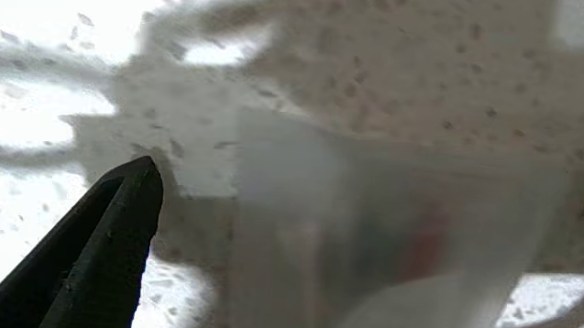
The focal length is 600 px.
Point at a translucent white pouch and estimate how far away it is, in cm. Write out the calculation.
Pixel: (390, 231)
Endpoints: (233, 252), (506, 302)
Span in pixels = √((506 − 233)² + (302 − 252)²) = 278 px
True span ≈ 6.7 cm
Distance from the camera = focal length × true span ÷ span in pixels = 600 × 6.7 ÷ 278 = 14.5 cm
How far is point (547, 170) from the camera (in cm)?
12.6
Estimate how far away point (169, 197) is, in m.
0.13
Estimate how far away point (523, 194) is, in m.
0.13
